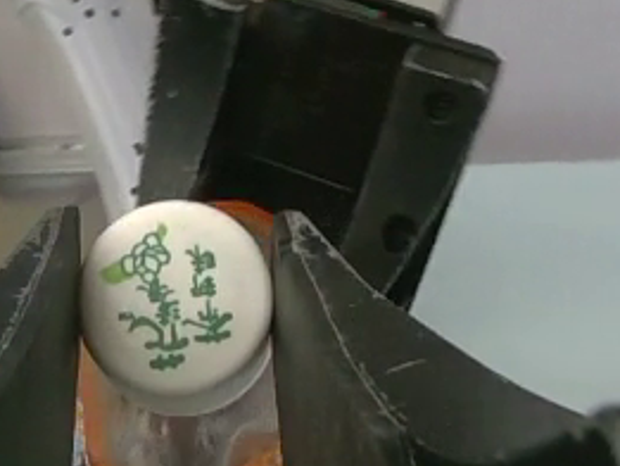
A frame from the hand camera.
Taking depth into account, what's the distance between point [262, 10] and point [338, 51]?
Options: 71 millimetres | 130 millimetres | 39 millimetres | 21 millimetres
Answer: 21 millimetres
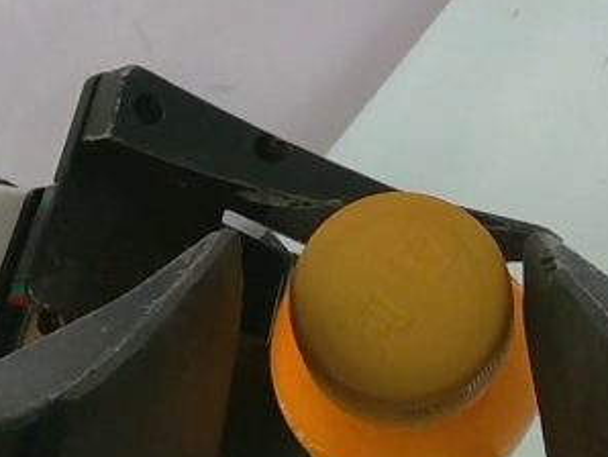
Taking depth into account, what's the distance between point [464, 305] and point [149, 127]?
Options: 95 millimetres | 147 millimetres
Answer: 95 millimetres
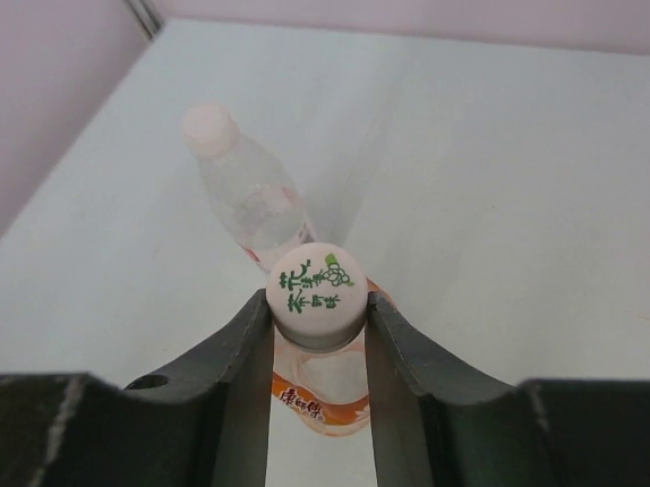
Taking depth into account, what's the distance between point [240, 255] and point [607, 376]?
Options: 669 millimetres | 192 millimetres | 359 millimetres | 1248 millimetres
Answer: 359 millimetres
